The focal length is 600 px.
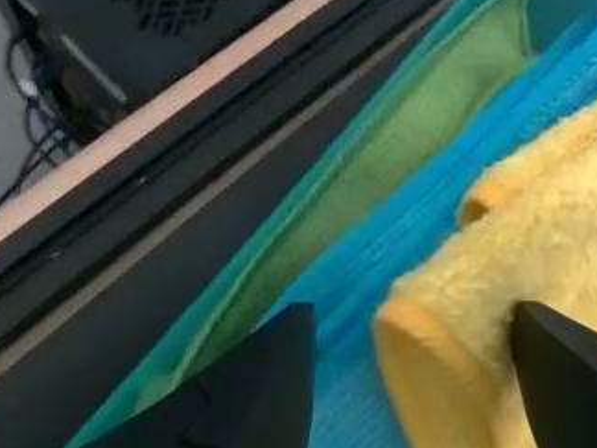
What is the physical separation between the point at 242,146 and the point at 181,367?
0.078 meters

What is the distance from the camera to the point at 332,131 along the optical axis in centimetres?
19.4

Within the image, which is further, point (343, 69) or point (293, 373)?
point (343, 69)

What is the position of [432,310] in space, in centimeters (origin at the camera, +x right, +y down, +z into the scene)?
(2.3, 1.5, 10.0)

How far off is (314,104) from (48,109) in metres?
0.640

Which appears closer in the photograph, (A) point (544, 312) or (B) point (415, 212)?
(A) point (544, 312)

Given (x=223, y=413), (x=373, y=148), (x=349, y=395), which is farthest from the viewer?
(x=373, y=148)

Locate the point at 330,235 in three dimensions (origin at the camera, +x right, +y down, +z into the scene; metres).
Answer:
(0.008, 0.003, 0.145)

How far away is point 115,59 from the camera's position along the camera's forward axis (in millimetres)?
495

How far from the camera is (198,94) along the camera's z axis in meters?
0.185

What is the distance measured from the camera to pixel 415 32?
0.674 ft

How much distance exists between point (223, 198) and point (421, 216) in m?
0.078

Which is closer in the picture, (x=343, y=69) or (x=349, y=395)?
(x=349, y=395)

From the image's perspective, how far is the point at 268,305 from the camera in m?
0.138

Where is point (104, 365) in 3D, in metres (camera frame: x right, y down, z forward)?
(-0.053, 0.039, 0.172)

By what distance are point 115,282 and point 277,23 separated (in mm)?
98

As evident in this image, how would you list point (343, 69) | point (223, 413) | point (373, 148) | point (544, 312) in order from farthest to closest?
point (343, 69) > point (373, 148) > point (544, 312) > point (223, 413)

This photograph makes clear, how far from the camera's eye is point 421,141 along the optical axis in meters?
0.154

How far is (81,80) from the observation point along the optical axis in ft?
2.056

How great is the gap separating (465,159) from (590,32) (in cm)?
5.0

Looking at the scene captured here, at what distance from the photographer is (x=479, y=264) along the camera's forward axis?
104 millimetres

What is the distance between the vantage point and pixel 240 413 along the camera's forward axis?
6.6 centimetres

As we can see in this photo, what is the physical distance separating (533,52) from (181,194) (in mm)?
115
